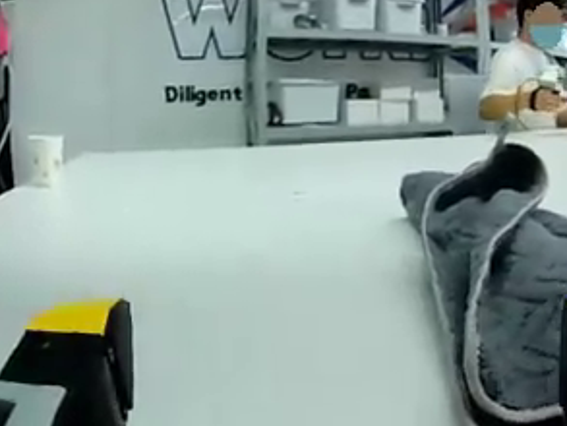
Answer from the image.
(1) Does the surface at (x=513, y=150) lie farther from the camera than the surface at (x=374, y=91)? (Y/N)
Solution: N
(2) Depth estimate for the surface at (x=153, y=386), please. Report lengths in metres. Use a full sentence.
Solution: The distance between the lens and the surface at (x=153, y=386) is 0.19 m.
(3) Does the gap between the lens and the surface at (x=194, y=59) exceed 4 m? (Y/N)
Solution: N
(4) Assess if the surface at (x=171, y=119) is at a larger distance from the camera than the surface at (x=126, y=173). (Y/N)
Solution: Y
(5) I need the actual distance from the surface at (x=153, y=386) to the surface at (x=126, y=173), not the on-screen one. Report lengths in metres. Use a full sentence.
Solution: Between the surface at (x=153, y=386) and the surface at (x=126, y=173), the distance is 0.65 m.
(6) Could you estimate how far the surface at (x=99, y=66) is from the camera? Report lengths in metres. Use a full sentence.
Solution: The surface at (x=99, y=66) is at a depth of 2.38 m.
